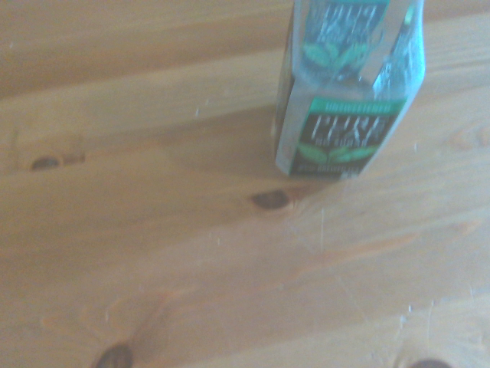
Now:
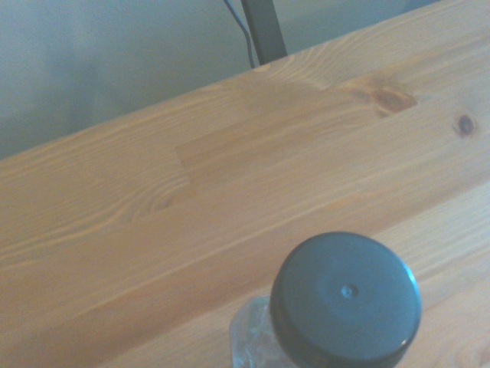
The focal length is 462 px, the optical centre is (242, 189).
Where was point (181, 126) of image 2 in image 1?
out of view
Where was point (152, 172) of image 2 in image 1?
out of view
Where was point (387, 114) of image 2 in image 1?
out of view
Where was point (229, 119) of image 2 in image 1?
out of view
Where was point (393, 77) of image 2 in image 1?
out of view
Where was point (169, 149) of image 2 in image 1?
out of view
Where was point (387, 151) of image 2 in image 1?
out of view
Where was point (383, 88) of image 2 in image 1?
out of view
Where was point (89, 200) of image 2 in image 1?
out of view
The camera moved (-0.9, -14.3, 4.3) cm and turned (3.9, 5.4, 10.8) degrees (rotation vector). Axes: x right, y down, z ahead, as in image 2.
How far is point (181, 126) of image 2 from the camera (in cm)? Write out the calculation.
Same point in image 1: out of view, so can't triangulate
Estimated depth ≈ 34.1 cm
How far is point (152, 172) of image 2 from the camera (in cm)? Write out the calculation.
Same point in image 1: out of view, so can't triangulate
Estimated depth ≈ 32.5 cm
